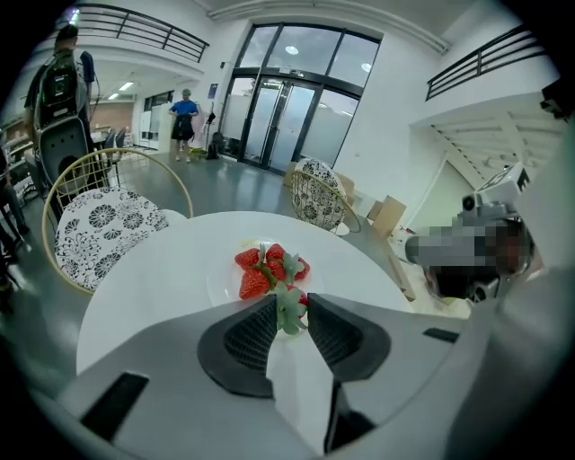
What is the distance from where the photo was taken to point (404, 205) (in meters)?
2.645

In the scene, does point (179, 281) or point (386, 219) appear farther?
point (386, 219)

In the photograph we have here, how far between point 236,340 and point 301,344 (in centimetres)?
9.7

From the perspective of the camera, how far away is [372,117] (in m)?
2.105

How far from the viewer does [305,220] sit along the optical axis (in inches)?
31.27

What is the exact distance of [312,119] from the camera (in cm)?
269.5

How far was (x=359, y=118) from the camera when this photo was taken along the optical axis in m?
2.203

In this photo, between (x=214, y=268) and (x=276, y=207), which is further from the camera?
(x=276, y=207)

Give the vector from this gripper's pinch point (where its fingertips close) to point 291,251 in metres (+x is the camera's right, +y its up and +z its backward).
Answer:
(-0.004, 0.013, -0.128)

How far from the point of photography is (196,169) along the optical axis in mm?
2433

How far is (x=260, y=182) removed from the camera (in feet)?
9.297

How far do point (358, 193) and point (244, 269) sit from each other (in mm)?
3219

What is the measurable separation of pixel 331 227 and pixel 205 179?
252.9 centimetres

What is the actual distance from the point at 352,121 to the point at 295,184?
284.7cm

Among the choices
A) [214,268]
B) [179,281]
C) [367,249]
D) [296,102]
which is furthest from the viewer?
[296,102]

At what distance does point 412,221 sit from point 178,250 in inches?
168.20

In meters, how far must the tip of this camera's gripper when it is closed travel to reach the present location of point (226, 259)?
0.116

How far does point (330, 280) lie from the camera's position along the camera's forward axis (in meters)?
0.208

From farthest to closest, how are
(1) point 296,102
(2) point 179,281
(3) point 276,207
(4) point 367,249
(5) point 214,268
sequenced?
(1) point 296,102 > (3) point 276,207 > (4) point 367,249 > (5) point 214,268 > (2) point 179,281

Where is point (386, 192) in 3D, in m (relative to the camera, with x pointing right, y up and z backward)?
(2.245, 0.828, -2.696)

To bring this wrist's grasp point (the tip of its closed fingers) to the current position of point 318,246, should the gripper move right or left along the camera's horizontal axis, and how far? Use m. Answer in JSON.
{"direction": "right", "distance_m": 0.053}

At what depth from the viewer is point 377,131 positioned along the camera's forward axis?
2.203 m

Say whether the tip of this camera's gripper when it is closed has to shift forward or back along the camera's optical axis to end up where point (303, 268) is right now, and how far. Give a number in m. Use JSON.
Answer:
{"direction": "forward", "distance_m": 0.053}

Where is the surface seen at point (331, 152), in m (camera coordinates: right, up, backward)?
(1.024, 1.837, -2.944)

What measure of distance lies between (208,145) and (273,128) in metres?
1.743

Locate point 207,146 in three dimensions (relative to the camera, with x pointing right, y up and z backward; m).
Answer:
(-2.199, 2.190, -2.995)
